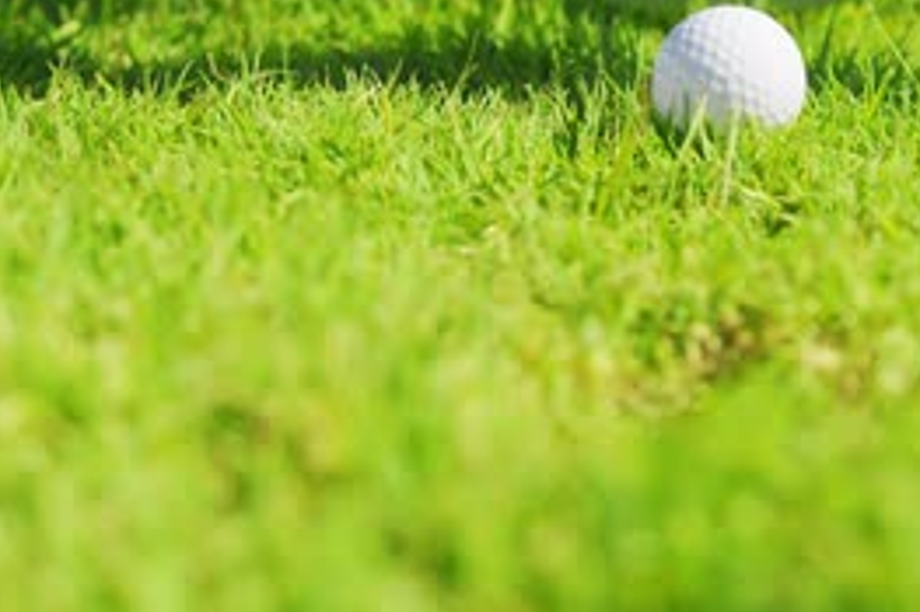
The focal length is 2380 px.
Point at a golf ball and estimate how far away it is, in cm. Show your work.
Position in the image: (729, 71)
Endpoints: (655, 71), (802, 71)
Apparent size = 802 - 655 = 147 px
True size ≈ 4.1 cm
Depth = focal length × true size / apparent size = 2380 × 4.1 / 147 = 66.4 cm
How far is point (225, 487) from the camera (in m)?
0.487
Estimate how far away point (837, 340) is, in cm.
54.6
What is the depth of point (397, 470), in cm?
47.9
